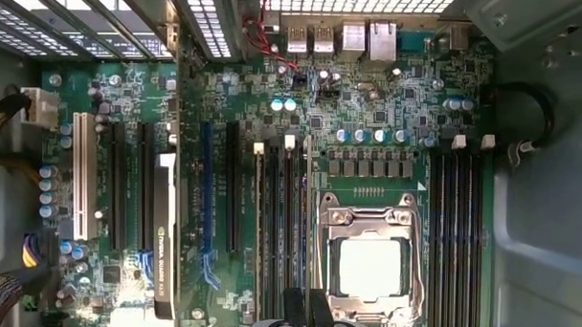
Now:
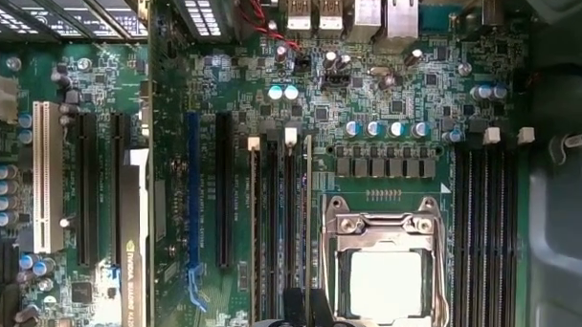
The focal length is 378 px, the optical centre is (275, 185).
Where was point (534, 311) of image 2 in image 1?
[497, 290]
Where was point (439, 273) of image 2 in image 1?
[416, 259]
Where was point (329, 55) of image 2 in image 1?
[322, 74]
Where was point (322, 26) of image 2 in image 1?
[316, 49]
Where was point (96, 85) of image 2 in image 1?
[124, 98]
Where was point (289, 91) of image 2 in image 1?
[288, 103]
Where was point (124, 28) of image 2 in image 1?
[148, 49]
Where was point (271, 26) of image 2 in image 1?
[273, 49]
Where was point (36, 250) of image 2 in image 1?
[76, 238]
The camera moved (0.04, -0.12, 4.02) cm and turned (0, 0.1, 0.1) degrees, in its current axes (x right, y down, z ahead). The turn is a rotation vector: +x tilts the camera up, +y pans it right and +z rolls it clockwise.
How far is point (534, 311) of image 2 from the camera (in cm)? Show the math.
Same point in image 1: (497, 290)
Lens distortion: small
Corrected for the turn = (497, 290) rotated by (0, -0.1, -0.1) degrees = (496, 290)
Disparity in x = 496 - 534 = -38 px
Pixels from centre = 496 - 275 = 221 px
Depth = (focal length * move right - pixels from centre * move ahead) / disparity = (378 * 0.04 - 221 * 4.02) / (-38) = (15.12 - 888.42) / (-38) = -873.3 / (-38) = 23.0 cm
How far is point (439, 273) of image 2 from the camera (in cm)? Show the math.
Same point in image 1: (416, 259)
Lens distortion: small
Corrected for the turn = (416, 259) rotated by (0, -0.1, -0.1) degrees = (415, 259)
Disparity in x = 415 - 439 = -24 px
Pixels from centre = 415 - 275 = 140 px
Depth = (focal length * move right - pixels from centre * move ahead) / disparity = (378 * 0.04 - 140 * 4.02) / (-24) = (15.12 - 562.8) / (-24) = -547.68 / (-24) = 22.8 cm
